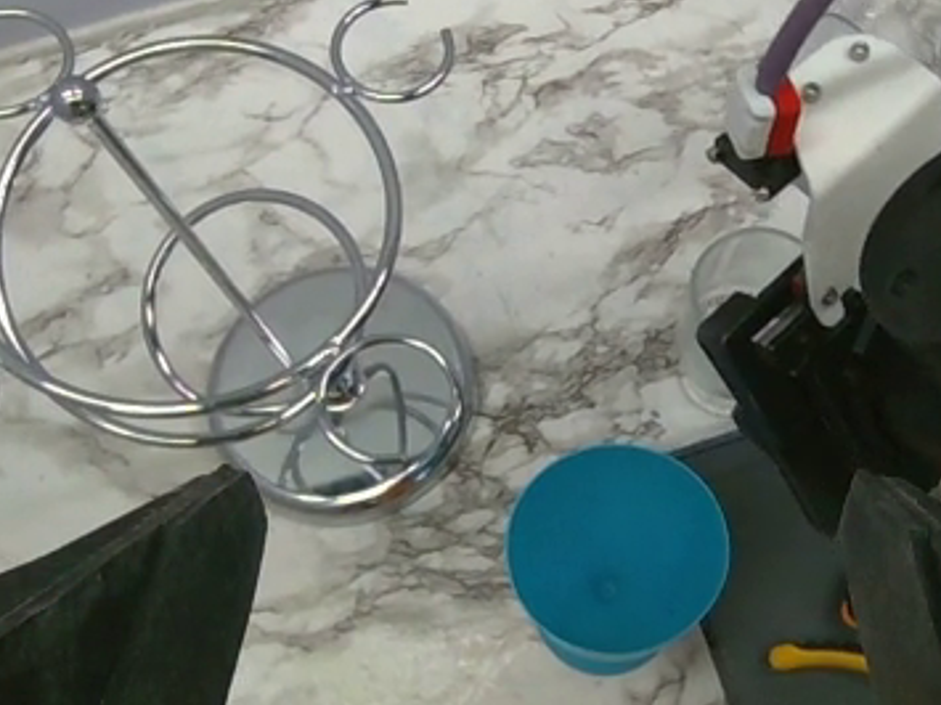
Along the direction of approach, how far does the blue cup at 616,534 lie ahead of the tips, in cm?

~15.0 centimeters

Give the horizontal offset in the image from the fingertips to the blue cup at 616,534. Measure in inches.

0.6 inches right

